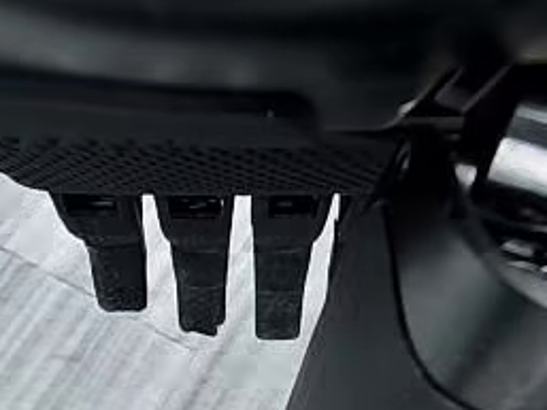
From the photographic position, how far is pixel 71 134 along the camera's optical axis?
6.6cm

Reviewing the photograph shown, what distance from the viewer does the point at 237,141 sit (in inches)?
2.55

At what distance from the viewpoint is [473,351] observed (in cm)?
5.5

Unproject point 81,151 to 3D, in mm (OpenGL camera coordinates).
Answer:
(-22, 6, -74)

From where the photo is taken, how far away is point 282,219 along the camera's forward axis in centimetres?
11.9

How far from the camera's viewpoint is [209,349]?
1.925ft

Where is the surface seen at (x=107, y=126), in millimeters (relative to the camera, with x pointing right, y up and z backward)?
(-16, 7, -63)

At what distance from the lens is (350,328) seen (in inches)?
2.62

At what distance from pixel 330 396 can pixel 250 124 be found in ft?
0.10

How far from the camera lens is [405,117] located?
0.06 metres

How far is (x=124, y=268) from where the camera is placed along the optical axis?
150 millimetres

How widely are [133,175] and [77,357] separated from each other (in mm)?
533

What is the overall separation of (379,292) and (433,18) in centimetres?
2.5

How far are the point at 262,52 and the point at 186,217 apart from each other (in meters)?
0.08

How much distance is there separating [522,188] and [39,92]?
0.139 feet

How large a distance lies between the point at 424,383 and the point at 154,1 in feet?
0.13

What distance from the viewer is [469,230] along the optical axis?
0.06 meters

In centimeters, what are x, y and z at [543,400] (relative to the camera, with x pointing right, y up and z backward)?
(2.3, -1.6, -5.3)
